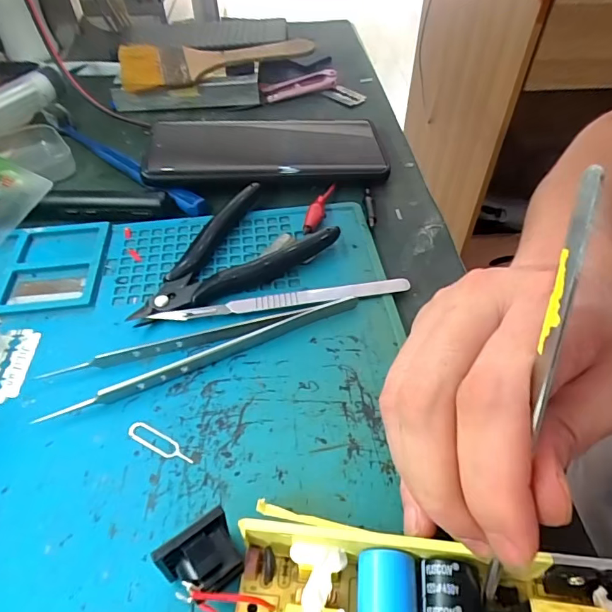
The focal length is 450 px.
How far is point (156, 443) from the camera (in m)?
0.189
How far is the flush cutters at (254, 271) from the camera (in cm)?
26.3
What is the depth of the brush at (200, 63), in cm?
38.2
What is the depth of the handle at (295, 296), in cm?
24.0
